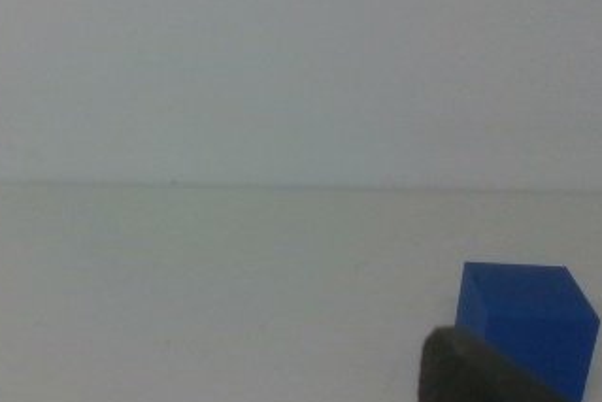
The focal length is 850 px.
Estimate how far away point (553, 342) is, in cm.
39.1
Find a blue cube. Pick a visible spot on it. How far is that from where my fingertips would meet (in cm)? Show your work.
Where the fingertips would meet: pixel (219, 390), depth ~ 11.9 cm
Blue cube: pixel (531, 327), depth ~ 38.9 cm
Forward = object depth - fingertip depth = 38.9 - 11.9 = 27.0 cm
Right of the fingertips ~ 15.0 cm
Down from the fingertips ~ 3.6 cm
Total distance = sqrt(forward**2 + right**2 + down**2) = sqrt(27.0**2 + 15.0**2 + 3.6**2) = 31.1 cm
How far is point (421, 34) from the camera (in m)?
0.611
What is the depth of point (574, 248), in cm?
57.1
